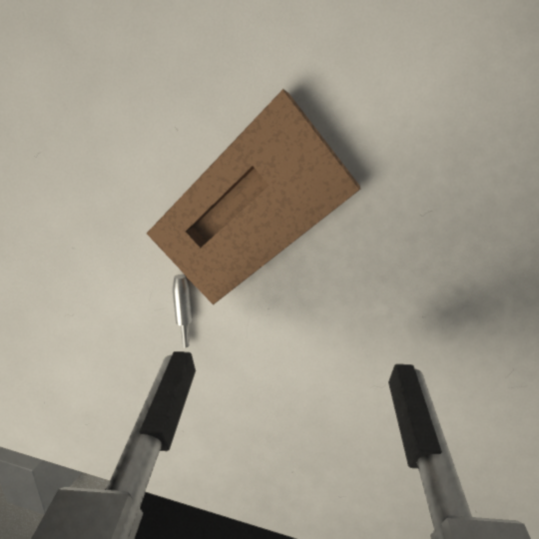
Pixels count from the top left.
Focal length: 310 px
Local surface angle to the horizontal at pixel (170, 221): 0 degrees
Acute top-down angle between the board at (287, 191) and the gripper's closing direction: 43 degrees
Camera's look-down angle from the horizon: 64 degrees
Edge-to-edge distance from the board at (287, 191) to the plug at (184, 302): 0.006 m
